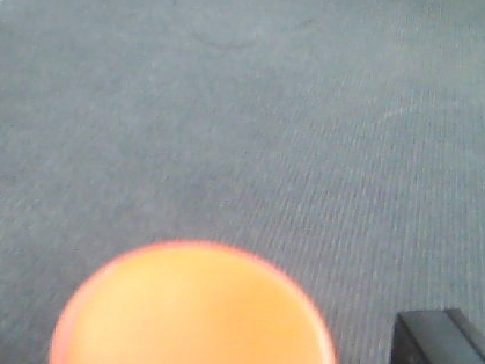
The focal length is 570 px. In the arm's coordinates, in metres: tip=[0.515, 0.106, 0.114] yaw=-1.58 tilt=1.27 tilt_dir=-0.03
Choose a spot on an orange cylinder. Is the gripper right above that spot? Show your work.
Orange cylinder: pixel (195, 354)
Spot straight below the gripper: (188, 327)
Gap right in the picture ~ -0.002 m
Gap up in the picture ~ -0.022 m
Picture right, in the arm's axes = (cos(yaw), sin(yaw)) = (cos(-1.58), sin(-1.58)) = (-0.009, -1.000)
Picture up, in the arm's axes = (-sin(yaw), cos(yaw)) = (1.000, -0.009)
Move = gap right * picture right + gap up * picture up = -0.002 * (-0.009, -1.000) + (-0.022) * (1.000, -0.009) = (-0.022, 0.002) m
Target = tip + move = (0.515, 0.106) + (-0.022, 0.002) = (0.493, 0.108) m
Length of the move = sqrt((-0.022)**2 + 0.002**2) = 0.022 m
Lined up (within 0.02 m)? 0.022 >= 0.02, so no
